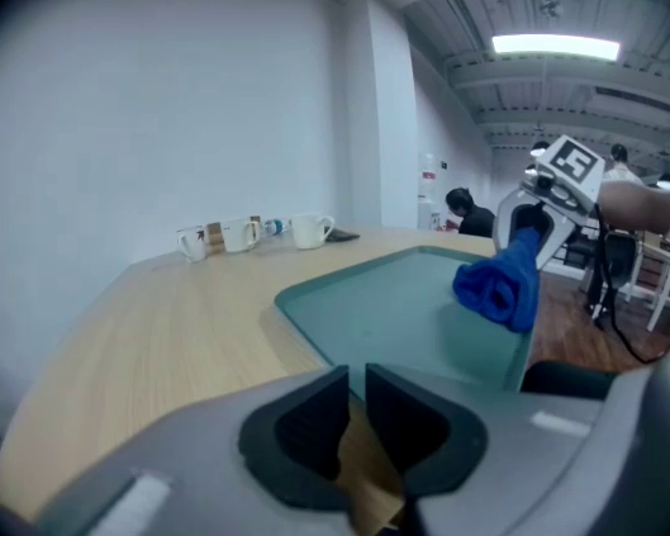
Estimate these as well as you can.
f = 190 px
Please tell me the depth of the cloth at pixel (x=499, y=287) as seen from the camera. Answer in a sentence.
The distance from the camera to the cloth at pixel (x=499, y=287) is 0.140 m.
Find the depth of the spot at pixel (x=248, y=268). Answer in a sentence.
In camera coordinates, the spot at pixel (x=248, y=268) has a depth of 0.386 m.
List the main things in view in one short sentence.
There is a table with white mugs, a green tray, a rolled blue cloth held by a second gripper, and people in the background.
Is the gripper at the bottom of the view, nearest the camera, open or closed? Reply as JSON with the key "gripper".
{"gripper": "open"}
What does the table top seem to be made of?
Light wood or wood laminate
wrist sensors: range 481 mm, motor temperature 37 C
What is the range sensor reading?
481 mm
